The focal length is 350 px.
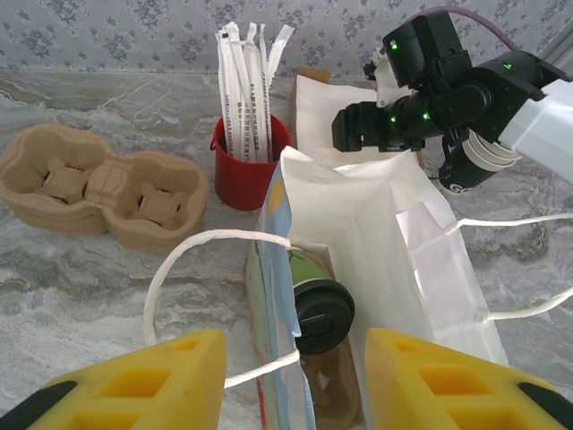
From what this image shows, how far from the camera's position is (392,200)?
30.8 cm

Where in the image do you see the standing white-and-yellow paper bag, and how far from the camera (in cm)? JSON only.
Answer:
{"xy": [421, 260], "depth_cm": 28.0}

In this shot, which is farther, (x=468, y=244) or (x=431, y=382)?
(x=468, y=244)

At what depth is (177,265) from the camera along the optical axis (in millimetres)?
467

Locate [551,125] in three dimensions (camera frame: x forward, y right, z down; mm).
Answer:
(294, 220, -76)

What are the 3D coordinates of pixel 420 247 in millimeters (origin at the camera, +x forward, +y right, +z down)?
(282, 104, 26)

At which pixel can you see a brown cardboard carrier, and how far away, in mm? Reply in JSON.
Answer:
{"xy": [336, 394], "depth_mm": 412}

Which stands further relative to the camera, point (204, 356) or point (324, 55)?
point (324, 55)

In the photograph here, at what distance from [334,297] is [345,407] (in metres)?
0.151

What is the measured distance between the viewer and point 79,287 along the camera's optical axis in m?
0.430

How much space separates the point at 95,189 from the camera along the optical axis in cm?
37.8

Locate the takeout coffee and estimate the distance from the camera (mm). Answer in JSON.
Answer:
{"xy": [320, 309], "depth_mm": 346}

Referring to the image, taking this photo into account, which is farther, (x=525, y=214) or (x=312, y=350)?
(x=525, y=214)

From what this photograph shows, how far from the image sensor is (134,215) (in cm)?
41.5

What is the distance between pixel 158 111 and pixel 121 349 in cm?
37.1

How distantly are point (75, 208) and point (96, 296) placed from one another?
0.411ft

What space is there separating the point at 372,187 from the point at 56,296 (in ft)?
1.280

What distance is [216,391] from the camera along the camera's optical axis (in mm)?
84

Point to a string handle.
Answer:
(192, 244)

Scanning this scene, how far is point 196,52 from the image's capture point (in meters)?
0.617

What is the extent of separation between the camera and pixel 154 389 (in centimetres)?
7.2
